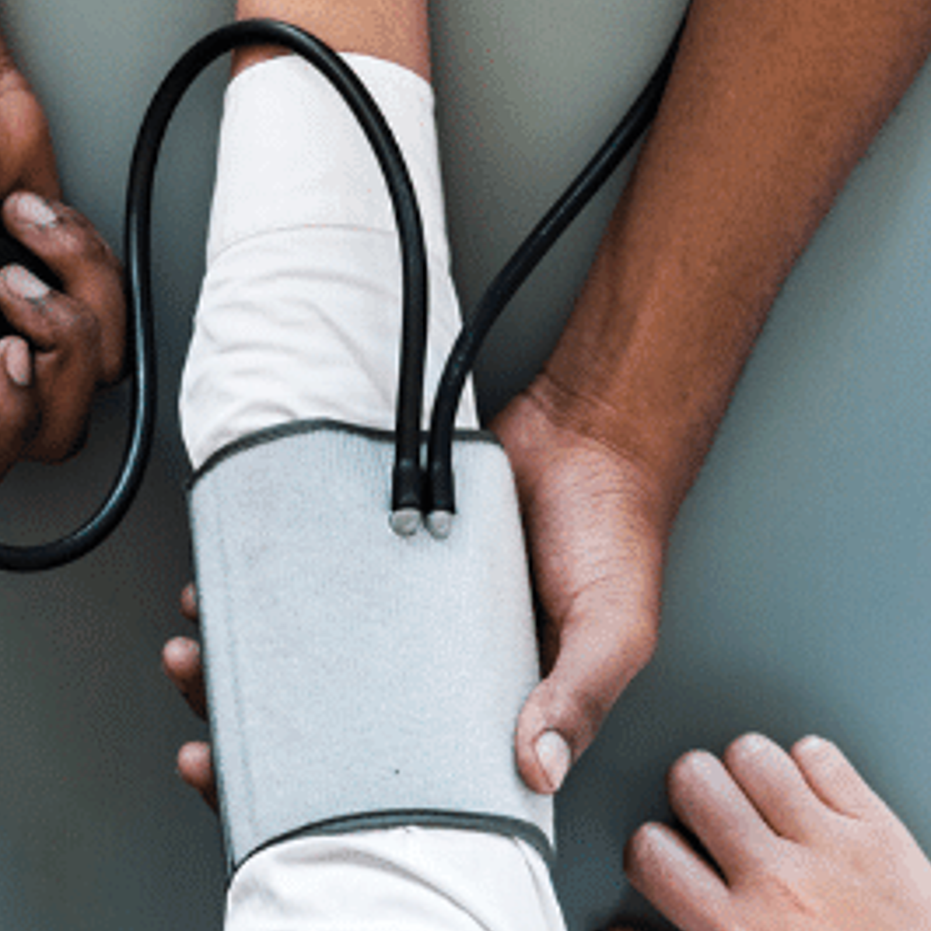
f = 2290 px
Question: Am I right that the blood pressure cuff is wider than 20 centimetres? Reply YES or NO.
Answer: NO

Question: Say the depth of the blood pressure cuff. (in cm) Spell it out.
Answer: sixty-six centimetres

